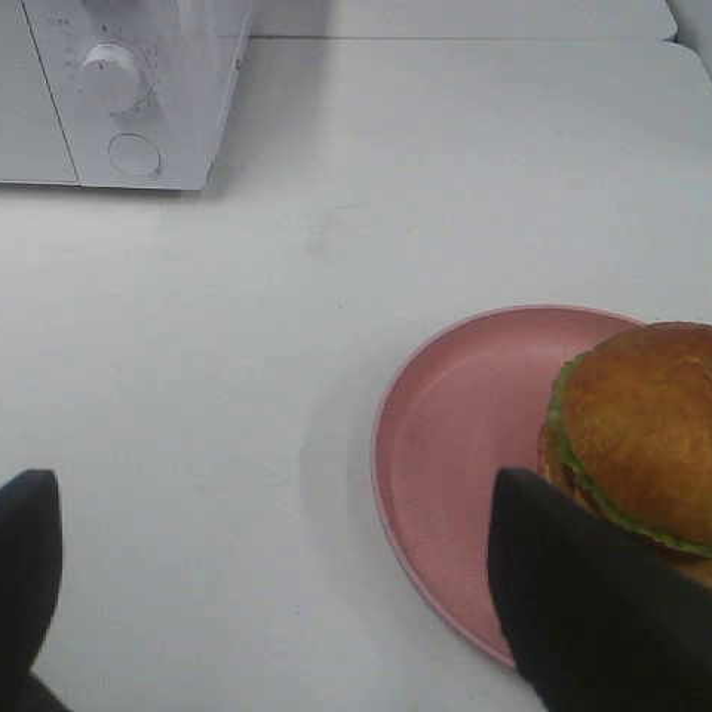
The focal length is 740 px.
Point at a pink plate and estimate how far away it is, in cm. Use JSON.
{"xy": [465, 444], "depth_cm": 40.1}
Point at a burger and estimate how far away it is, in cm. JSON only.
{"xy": [659, 435], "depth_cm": 29.6}
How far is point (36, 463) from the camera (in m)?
0.413
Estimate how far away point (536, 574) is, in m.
0.104
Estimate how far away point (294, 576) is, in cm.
36.4
